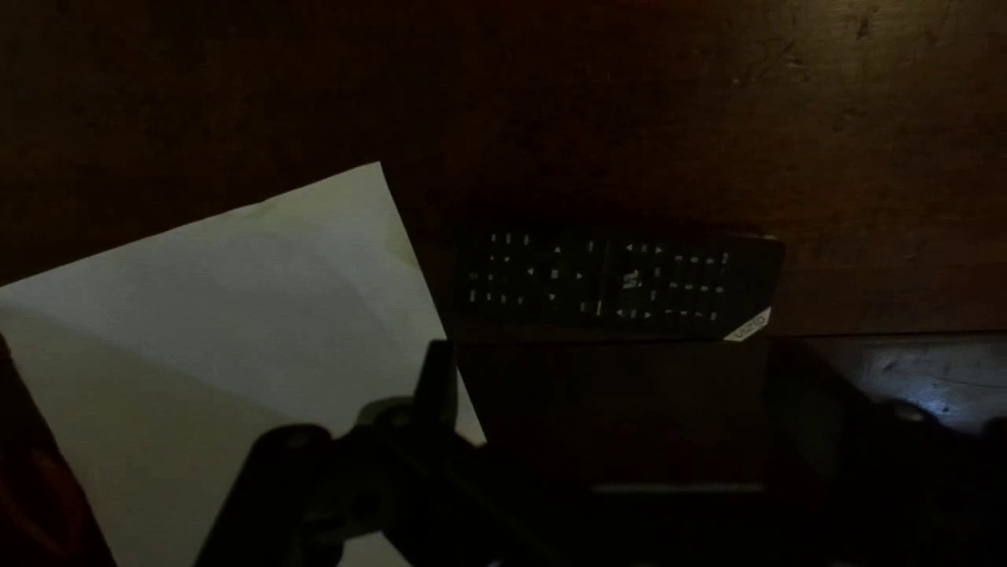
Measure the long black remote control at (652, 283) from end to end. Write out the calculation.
True size: about 15.6 cm
Endpoints: (458, 275), (774, 289)
Size in the image = sqrt((774 - 458)^2 + (289 - 275)^2) = 316 px
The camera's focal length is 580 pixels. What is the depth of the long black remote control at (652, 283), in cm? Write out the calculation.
Depth = focal length * true size / size in the image = 580 * 15.6 / 316 = 28.6 cm
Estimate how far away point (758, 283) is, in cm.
28.1
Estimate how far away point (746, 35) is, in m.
0.266
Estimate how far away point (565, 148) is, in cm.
29.1
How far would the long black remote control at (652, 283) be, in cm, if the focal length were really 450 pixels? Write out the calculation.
Depth = focal length * true size / size in the image = 450 * 15.6 / 316 = 22.2 cm
